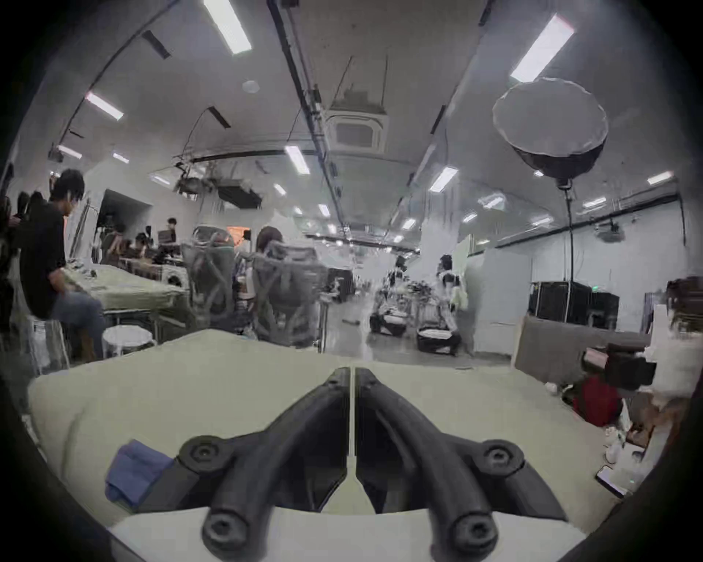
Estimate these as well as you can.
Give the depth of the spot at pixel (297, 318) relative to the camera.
The spot at pixel (297, 318) sits about 53.7 inches away.
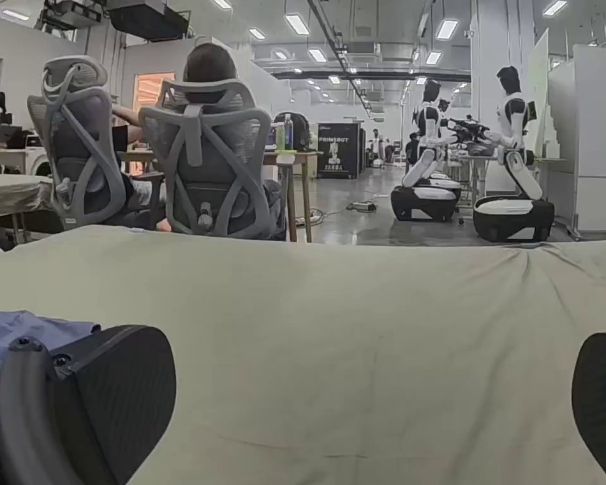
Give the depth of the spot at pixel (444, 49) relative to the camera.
The spot at pixel (444, 49) sits about 250.0 inches away.
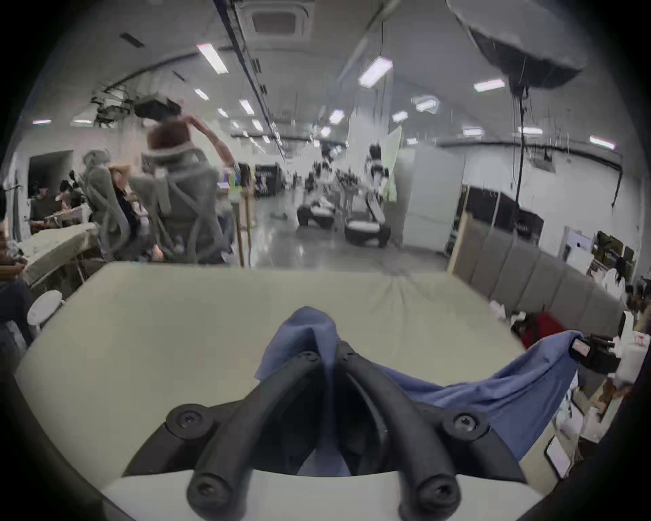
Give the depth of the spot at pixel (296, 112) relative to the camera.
The spot at pixel (296, 112) sits about 214.9 inches away.
